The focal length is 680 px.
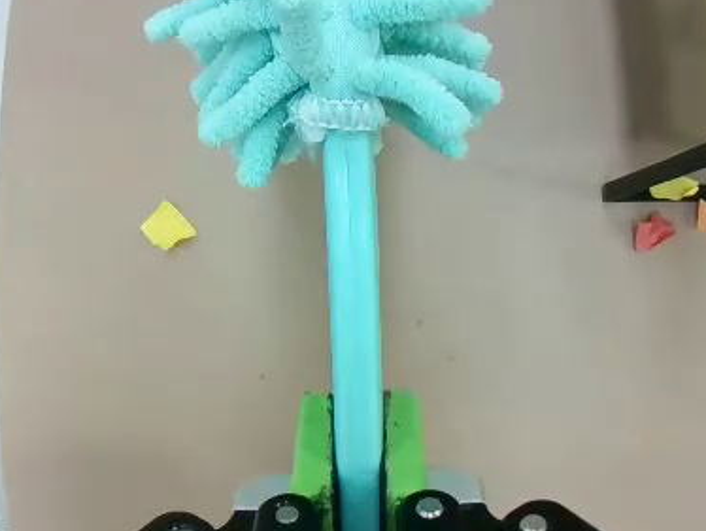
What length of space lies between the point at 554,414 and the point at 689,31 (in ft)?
0.905

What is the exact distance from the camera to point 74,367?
41.0 centimetres

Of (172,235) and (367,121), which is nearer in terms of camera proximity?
(367,121)

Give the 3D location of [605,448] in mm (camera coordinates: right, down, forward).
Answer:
(163, 119, 411)

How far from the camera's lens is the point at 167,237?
1.340 feet

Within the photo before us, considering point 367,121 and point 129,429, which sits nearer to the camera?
point 367,121

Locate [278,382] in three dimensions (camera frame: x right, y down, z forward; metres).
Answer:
(-0.045, 0.072, 0.411)

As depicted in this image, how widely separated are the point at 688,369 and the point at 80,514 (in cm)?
41.2

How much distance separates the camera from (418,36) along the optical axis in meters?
0.126

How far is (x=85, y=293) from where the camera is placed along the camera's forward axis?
0.411 metres

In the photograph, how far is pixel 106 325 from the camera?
1.348 ft

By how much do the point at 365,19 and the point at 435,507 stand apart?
85 millimetres

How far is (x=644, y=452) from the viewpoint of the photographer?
41.1 cm

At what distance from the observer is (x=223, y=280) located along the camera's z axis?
0.411 m

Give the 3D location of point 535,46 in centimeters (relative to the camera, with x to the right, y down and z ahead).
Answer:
(11.9, -14.0, 41.5)

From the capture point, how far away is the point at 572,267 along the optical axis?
413 mm

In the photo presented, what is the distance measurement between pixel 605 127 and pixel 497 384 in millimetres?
177

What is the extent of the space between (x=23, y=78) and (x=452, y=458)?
37.4cm

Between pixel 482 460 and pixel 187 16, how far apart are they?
1.145ft

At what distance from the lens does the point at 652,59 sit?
41.5cm

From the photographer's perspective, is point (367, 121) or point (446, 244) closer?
point (367, 121)
